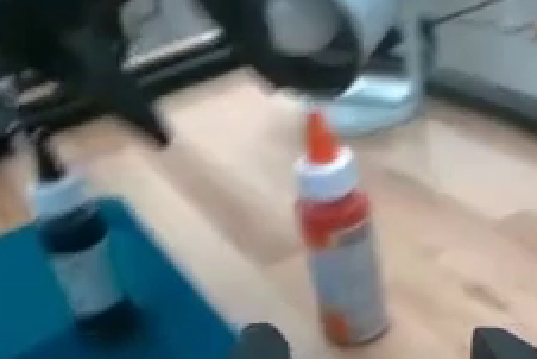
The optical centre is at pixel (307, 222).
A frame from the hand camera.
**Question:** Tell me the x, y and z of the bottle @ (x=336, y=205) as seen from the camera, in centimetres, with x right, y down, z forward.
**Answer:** (1.2, -0.8, 35.0)

